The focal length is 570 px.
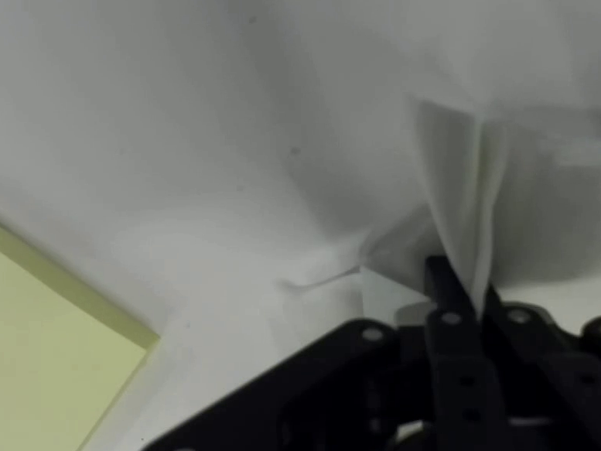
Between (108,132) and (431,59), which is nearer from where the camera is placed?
(431,59)

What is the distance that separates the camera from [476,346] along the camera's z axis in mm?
112

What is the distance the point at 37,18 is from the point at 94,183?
0.05 m

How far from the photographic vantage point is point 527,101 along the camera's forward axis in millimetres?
152

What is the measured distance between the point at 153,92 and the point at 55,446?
0.420 ft

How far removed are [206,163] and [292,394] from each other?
0.306ft

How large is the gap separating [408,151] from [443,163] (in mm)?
13

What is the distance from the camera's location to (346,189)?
17.0 centimetres

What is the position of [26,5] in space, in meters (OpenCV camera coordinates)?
(-0.079, -0.064, 0.172)

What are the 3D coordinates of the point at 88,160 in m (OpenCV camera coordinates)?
(-0.065, -0.020, 0.183)

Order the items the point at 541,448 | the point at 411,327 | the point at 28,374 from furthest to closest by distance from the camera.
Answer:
the point at 28,374 → the point at 411,327 → the point at 541,448

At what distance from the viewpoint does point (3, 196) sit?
19.3 cm

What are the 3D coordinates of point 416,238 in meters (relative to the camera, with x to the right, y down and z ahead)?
(0.035, 0.004, 0.168)

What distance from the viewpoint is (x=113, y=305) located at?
0.645ft

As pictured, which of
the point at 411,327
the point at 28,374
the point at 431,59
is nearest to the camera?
the point at 411,327

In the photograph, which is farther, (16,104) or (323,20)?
(16,104)

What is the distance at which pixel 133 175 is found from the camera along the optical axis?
0.596 ft

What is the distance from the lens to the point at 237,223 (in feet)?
0.59

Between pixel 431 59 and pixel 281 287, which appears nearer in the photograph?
pixel 431 59

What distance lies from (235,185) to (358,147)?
0.04m

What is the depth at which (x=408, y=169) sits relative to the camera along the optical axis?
0.16 meters

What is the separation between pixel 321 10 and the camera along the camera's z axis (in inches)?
6.15
